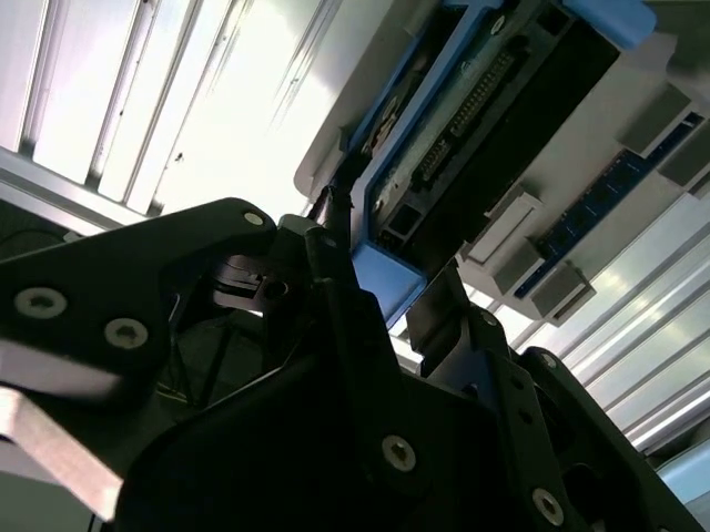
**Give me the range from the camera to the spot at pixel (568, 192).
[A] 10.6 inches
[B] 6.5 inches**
A

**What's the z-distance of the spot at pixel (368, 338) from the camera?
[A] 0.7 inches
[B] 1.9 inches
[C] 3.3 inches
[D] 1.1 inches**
C

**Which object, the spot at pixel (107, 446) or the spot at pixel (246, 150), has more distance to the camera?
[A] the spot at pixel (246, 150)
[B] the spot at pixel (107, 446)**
A

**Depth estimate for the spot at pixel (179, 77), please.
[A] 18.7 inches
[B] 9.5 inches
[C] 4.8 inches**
B

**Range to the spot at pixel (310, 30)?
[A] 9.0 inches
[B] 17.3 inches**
A

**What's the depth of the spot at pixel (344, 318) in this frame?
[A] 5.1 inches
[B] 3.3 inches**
B

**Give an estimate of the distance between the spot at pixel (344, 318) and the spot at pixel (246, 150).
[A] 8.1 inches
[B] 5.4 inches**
A

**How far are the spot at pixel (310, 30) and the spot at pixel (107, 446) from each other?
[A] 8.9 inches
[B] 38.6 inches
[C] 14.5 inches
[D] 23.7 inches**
A

